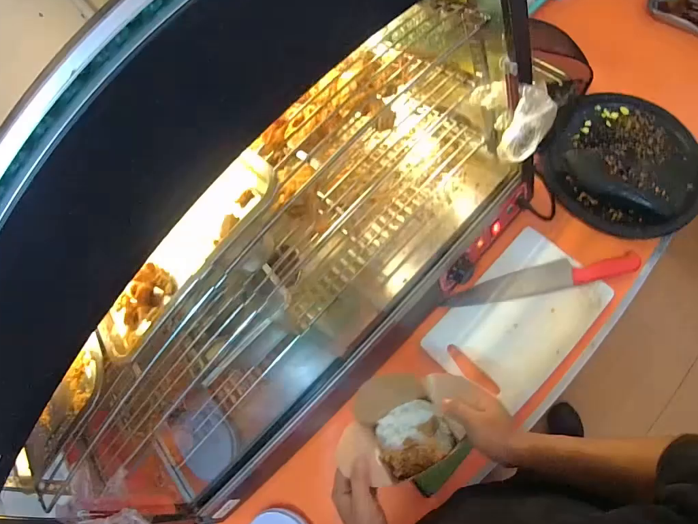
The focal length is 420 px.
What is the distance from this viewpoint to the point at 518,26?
0.406 m

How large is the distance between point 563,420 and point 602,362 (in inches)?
9.36

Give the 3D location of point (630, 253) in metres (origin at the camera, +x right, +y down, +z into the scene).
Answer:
(0.494, -0.021, 0.616)

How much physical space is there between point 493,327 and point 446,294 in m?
0.100

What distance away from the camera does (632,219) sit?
61.8cm

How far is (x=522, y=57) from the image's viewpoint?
17.07 inches

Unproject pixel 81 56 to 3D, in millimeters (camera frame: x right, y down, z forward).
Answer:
(-158, -122, 187)

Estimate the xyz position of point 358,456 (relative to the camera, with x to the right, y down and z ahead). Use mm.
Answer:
(11, 240, 478)

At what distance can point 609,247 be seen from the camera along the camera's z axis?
0.632 meters

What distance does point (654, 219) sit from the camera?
597 mm

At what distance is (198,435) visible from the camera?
25.40 inches

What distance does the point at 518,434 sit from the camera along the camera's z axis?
40.4 cm

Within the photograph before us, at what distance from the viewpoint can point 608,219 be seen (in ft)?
2.098

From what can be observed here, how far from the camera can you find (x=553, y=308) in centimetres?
64.8

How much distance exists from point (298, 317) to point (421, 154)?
1.119 feet
